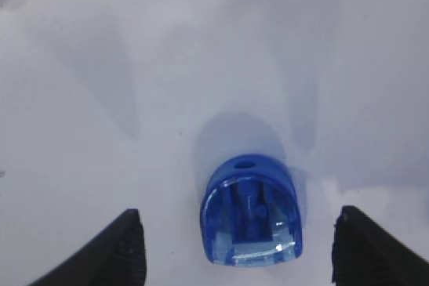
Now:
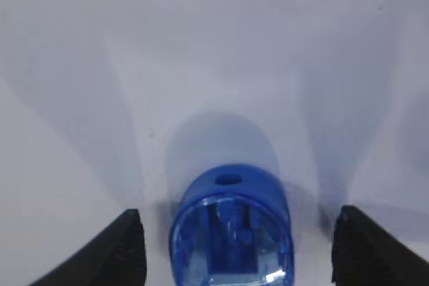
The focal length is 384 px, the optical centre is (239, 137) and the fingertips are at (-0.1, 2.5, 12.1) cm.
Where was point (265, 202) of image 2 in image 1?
[276, 180]
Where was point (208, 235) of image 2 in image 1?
[231, 211]
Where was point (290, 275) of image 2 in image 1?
[299, 243]
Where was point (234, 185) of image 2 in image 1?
[250, 168]
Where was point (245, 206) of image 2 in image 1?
[260, 183]
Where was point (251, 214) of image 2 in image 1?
[265, 190]
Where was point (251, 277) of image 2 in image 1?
[267, 246]
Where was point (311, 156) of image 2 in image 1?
[312, 145]
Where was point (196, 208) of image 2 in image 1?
[220, 188]
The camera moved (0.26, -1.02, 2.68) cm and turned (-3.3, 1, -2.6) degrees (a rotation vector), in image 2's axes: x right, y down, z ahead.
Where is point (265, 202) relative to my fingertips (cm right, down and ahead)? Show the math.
Match in image 1: (276, 180)
Lens distortion: small
With the camera's turn undone = (276, 180) rotated by (3.3, -1, 2.6) degrees = (268, 159)
Parallax in y = 159 - 202 = -43 px
Pixels from centre = 159 - 137 = 22 px
Depth = (focal length × move down - pixels from centre × move ahead) / parallax = (384 × (-1.02) - 22 × 2.68) / (-43) = (-391.68 - 58.96) / (-43) = -450.64 / (-43) = 10.5 cm
Right of the camera = (x - centre x) × depth / focal length = (265 - 239) × 10.5 / 384 = 0.7 cm
Down from the camera = (y - centre y) × depth / focal length = (202 - 137) × 10.5 / 384 = 1.8 cm
Offset = (right, down, depth) - fingertips = (0.7, 1.8, 10.5) - (-0.1, 2.5, 12.1) = (0.8, -0.7, -1.6) cm
Between the fingers? maybe
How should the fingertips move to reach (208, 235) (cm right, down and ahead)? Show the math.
Match in image 1: (231, 211)
Lens distortion: small
With the camera's turn undone = (231, 211) rotated by (3.3, -1, 2.6) degrees = (222, 188)
Parallax in y = 188 - 235 = -47 px
Pixels from centre = 188 - 137 = 51 px
Depth = (focal length × move down - pixels from centre × move ahead) / parallax = (384 × (-1.02) - 51 × 2.68) / (-47) = (-391.68 - 136.68) / (-47) = -528.36 / (-47) = 11.2 cm
Right of the camera = (x - centre x) × depth / focal length = (208 - 239) × 11.2 / 384 = -0.9 cm
Down from the camera = (y - centre y) × depth / focal length = (235 - 137) × 11.2 / 384 = 2.9 cm
Offset = (right, down, depth) - fingertips = (-0.9, 2.9, 11.2) - (-0.1, 2.5, 12.1) = (-0.8, 0.4, -0.9) cm
Between the fingers? yes
